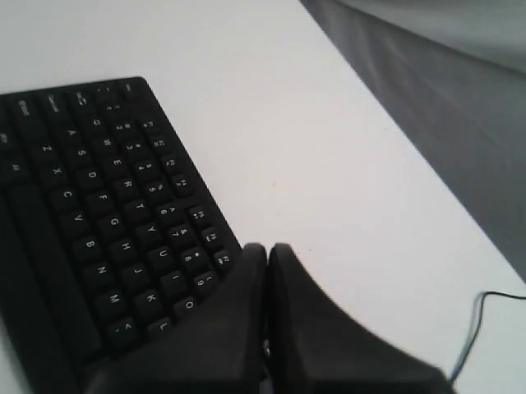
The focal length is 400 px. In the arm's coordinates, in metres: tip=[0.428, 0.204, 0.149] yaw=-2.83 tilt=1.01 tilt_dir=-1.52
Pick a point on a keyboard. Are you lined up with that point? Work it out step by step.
Keyboard: at (117, 240)
Where the gripper would land if lowered vertically: (154, 379)
Error right in the image ≈ -0.039 m
Error up in the image ≈ 0.075 m
Image right, in the arm's axes = (cos(yaw), sin(yaw)) = (cos(-2.83), sin(-2.83)) = (-0.952, -0.307)
Image up, in the arm's axes = (-sin(yaw), cos(yaw)) = (0.307, -0.952)
Move = error right × image right + error up × image up = -0.039 × (-0.952, -0.307) + 0.075 × (0.307, -0.952) = (0.060, -0.059) m
Target = tip + move = (0.428, 0.204) + (0.060, -0.059) = (0.488, 0.145) m
Distance to move = √(0.060² + (-0.059)²) = 0.084 m
Lined up (within 0.02 m)? 0.084 ≥ 0.02, so no
